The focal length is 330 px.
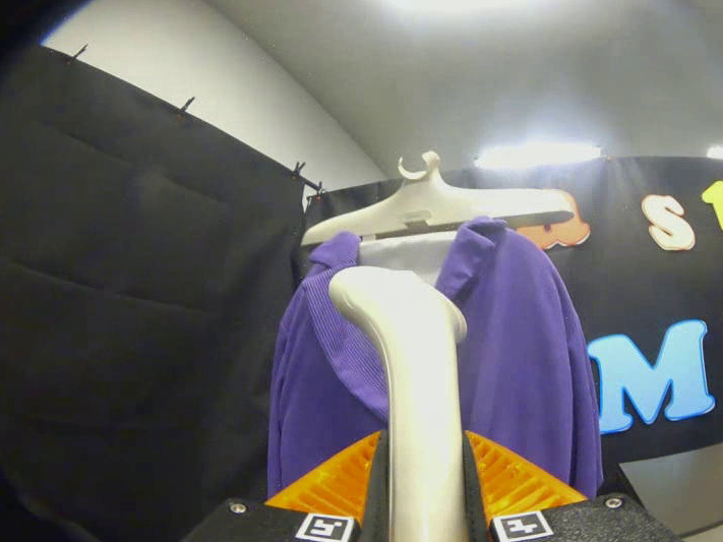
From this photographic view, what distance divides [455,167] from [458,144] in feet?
1.391

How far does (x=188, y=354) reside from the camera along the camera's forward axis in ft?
2.461

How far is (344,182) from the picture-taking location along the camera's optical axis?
101.74 inches

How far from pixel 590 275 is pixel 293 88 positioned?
2.276m

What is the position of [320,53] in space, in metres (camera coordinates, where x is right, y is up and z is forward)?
(-0.372, 1.706, 1.816)

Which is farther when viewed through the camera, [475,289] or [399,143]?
[399,143]

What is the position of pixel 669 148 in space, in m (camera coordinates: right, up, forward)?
(2.735, 1.406, 1.876)

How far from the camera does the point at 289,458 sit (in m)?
0.322

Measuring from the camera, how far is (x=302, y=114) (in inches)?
83.01

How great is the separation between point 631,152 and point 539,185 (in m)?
2.461

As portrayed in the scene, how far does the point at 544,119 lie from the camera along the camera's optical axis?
218.6cm

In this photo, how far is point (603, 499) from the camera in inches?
1.84

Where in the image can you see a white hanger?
(433,205)

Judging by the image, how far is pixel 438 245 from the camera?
0.364m

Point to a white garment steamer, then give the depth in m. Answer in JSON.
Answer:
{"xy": [418, 398], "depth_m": 0.113}

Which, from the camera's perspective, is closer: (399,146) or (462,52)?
(462,52)

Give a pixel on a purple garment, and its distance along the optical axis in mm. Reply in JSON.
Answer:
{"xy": [520, 357], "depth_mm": 271}

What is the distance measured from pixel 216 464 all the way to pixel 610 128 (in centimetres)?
341.9

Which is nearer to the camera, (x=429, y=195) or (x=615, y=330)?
(x=429, y=195)

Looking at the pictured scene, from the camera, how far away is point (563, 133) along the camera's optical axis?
228.0 centimetres
